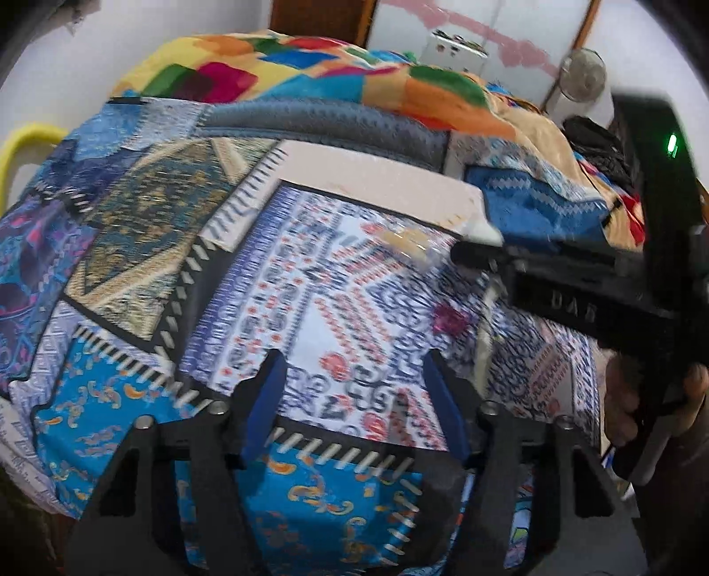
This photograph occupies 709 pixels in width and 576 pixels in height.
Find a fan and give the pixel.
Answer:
(585,75)

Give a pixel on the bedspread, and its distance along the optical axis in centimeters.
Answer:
(310, 288), 16.4 centimeters

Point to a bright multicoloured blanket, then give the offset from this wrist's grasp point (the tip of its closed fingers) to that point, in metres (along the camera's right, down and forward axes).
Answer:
(310, 67), offset (-0.083, -0.453, 0.260)

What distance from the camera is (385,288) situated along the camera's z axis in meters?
0.17

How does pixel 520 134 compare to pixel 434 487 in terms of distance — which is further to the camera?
pixel 520 134

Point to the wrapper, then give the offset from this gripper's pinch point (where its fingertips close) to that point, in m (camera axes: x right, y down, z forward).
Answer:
(412, 244), offset (0.043, -0.065, 0.065)

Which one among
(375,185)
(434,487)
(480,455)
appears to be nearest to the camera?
(480,455)

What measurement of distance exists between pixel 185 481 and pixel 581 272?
0.21 meters

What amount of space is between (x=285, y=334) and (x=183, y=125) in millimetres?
437

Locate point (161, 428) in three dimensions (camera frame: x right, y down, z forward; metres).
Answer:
(-0.062, 0.046, 0.062)

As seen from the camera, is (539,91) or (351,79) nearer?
(351,79)

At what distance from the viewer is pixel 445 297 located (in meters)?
0.18

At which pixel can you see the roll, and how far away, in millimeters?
(483, 231), 228 millimeters

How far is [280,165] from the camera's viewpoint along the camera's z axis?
8.83 inches

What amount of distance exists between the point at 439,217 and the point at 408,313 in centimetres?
10.3

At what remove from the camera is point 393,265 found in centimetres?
18.5

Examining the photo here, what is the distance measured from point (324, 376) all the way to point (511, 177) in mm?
354

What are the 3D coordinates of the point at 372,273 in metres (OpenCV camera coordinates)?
(0.012, -0.008, 0.178)

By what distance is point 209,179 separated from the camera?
8.10 inches

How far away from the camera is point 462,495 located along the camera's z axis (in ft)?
0.36

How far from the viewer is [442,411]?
3.48 inches

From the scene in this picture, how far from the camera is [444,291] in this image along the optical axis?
0.18 m
